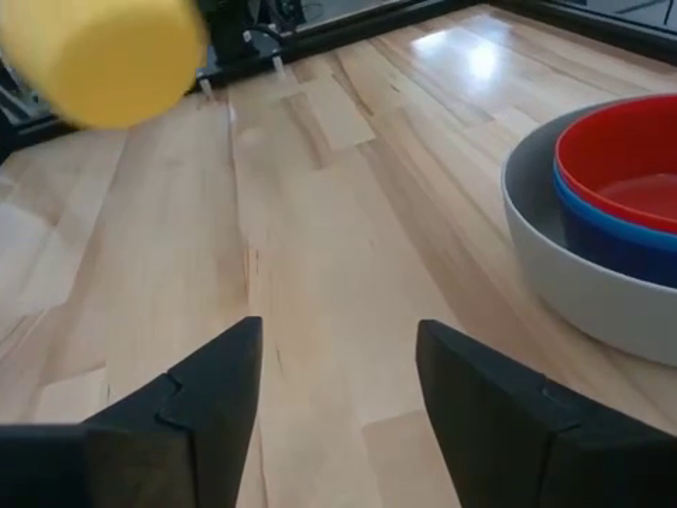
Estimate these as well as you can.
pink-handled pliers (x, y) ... No pink-handled pliers in this image
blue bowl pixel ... 648,233
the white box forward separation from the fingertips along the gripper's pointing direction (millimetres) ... Can't see any white box
